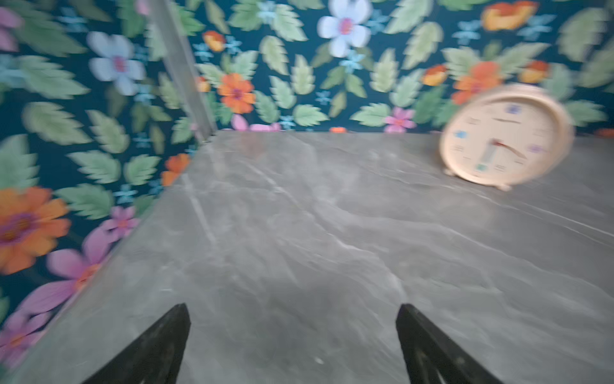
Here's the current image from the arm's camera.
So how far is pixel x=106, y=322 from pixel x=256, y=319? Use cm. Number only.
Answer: 17.5
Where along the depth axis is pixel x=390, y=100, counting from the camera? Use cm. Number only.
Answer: 45.1
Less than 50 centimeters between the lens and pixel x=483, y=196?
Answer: Yes
